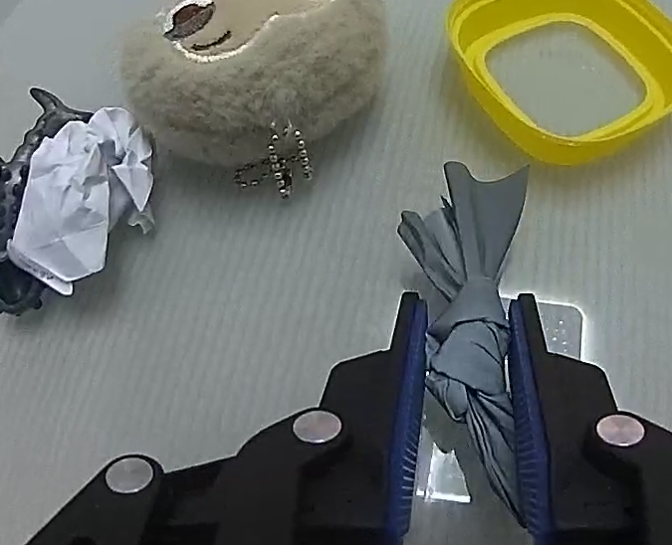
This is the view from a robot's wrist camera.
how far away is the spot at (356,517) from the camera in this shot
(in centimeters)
~7.4 cm
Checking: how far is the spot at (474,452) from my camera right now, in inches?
~5.2 in
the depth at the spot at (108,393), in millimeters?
~148 mm
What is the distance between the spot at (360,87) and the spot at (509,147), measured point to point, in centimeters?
~4.7 cm
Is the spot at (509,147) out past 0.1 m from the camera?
Yes
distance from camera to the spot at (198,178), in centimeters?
~17.2 cm
